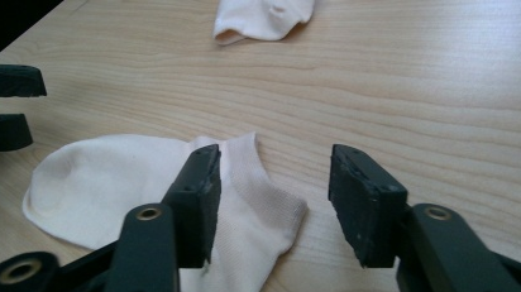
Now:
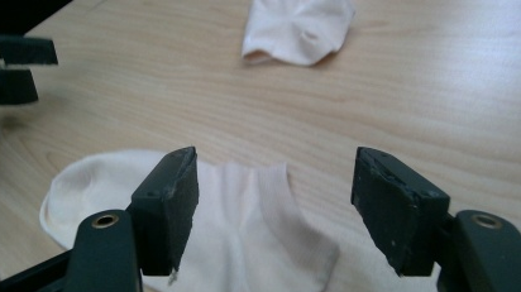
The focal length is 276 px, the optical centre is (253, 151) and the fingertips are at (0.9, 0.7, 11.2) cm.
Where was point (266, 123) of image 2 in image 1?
[238, 98]
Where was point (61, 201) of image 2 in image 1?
[42, 190]
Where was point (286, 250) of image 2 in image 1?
[255, 212]
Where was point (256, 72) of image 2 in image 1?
[228, 52]
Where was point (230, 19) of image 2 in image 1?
[205, 5]
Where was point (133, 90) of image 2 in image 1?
[112, 82]
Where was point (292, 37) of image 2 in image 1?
[262, 13]
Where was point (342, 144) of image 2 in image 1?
[311, 109]
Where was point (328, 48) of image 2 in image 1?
[295, 19]
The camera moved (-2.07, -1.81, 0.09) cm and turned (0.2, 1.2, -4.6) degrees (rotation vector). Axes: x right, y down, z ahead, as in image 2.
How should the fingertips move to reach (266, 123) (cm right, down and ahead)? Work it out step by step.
Same point in image 1: (238, 98)
Lens distortion: small
Without the rotation = (238, 98) rotated by (-0.2, -1.2, 4.6) degrees = (236, 98)
Parallax in x = 236 - 266 = -30 px
Pixels from centre = 236 - 253 = -17 px
Depth = (focal length · move right - pixels from centre · move ahead) / parallax = (276 · (-2.07) - (-17) · 0.09) / (-30) = (-571.32 - (-1.53)) / (-30) = -569.79 / (-30) = 19.0 cm
Right of the camera = (x - centre x) · depth / focal length = (266 - 253) · 19.0 / 276 = 0.9 cm
Down from the camera = (y - centre y) · depth / focal length = (123 - 151) · 19.0 / 276 = -1.9 cm
Offset = (right, down, depth) - fingertips = (0.9, -1.9, 19.0) - (0.9, 0.7, 11.2) = (0.0, -2.6, 7.8) cm
If I closed now, would that point be between the fingertips? no
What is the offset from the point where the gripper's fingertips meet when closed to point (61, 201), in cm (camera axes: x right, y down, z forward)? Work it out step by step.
Same point in image 1: (42, 190)
Lens distortion: small
Without the rotation = (42, 190) rotated by (-0.2, -1.2, 4.6) degrees = (30, 174)
Parallax in x = 30 - 61 = -31 px
Pixels from centre = 30 - 253 = -223 px
Depth = (focal length · move right - pixels from centre · move ahead) / parallax = (276 · (-2.07) - (-223) · 0.09) / (-31) = (-571.32 - (-20.07)) / (-31) = -551.25 / (-31) = 17.8 cm
Right of the camera = (x - centre x) · depth / focal length = (61 - 253) · 17.8 / 276 = -12.4 cm
Down from the camera = (y - centre y) · depth / focal length = (201 - 151) · 17.8 / 276 = 3.2 cm
Offset = (right, down, depth) - fingertips = (-12.4, 3.2, 17.8) - (0.9, 0.7, 11.2) = (-13.3, 2.5, 6.6) cm
If I closed now, would that point be between the fingertips? no
